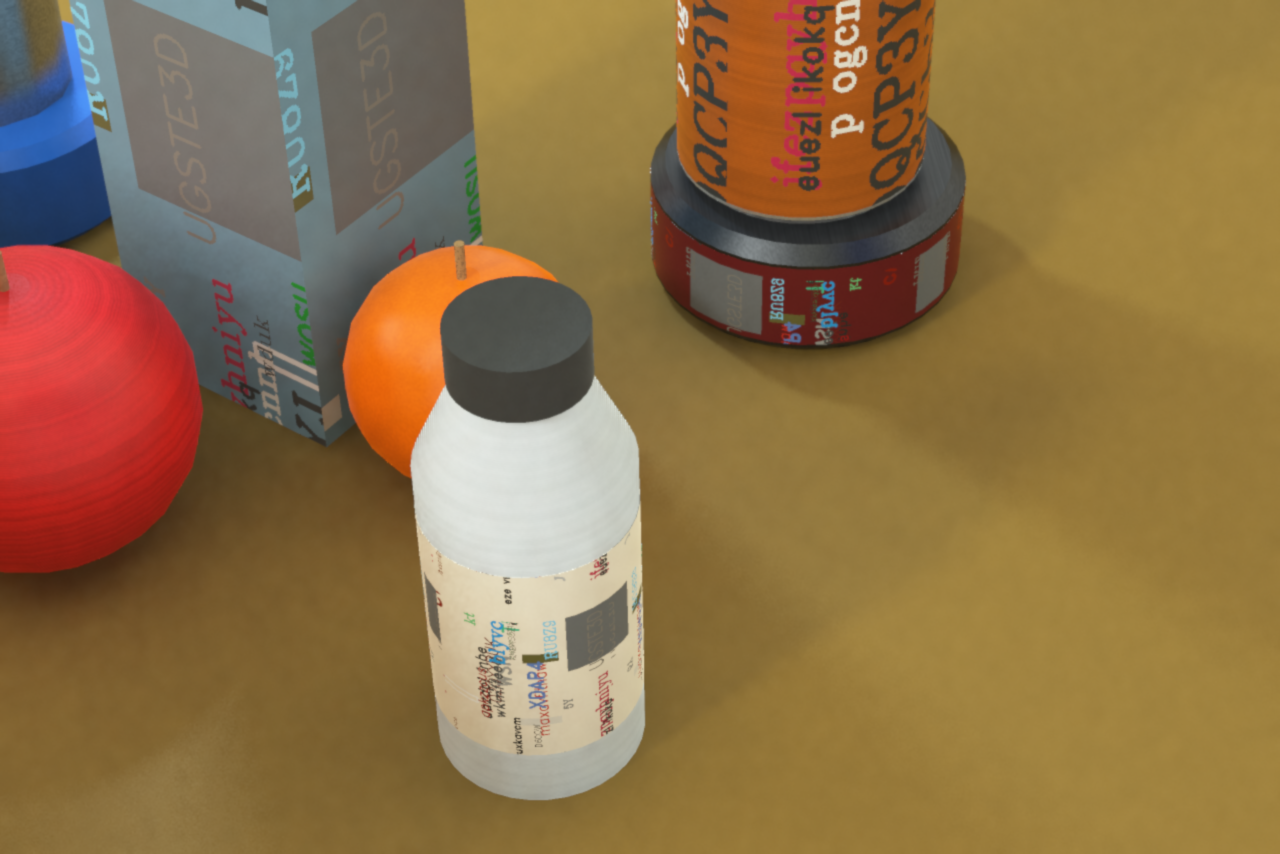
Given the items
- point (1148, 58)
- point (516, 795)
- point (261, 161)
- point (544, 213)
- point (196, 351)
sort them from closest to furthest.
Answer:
point (516, 795)
point (261, 161)
point (196, 351)
point (544, 213)
point (1148, 58)

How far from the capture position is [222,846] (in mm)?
535

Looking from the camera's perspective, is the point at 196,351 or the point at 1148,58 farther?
the point at 1148,58

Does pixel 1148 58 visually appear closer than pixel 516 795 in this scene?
No

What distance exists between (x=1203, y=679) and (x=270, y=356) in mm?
242

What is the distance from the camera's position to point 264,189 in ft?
1.92

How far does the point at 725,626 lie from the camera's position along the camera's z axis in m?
0.58

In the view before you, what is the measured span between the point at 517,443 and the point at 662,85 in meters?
0.29

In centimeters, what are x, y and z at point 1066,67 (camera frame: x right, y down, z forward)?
(13.1, -11.0, 75.8)

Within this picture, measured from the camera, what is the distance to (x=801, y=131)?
0.62m

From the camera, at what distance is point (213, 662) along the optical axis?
0.58 m

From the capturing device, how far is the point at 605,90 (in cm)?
75.3

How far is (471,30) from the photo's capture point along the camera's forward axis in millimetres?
779

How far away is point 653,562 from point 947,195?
0.437 ft

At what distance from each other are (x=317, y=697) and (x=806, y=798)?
0.378 feet

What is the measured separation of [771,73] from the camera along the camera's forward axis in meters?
0.61

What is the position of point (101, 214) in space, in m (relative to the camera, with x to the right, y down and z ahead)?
(-0.152, -0.060, 0.699)
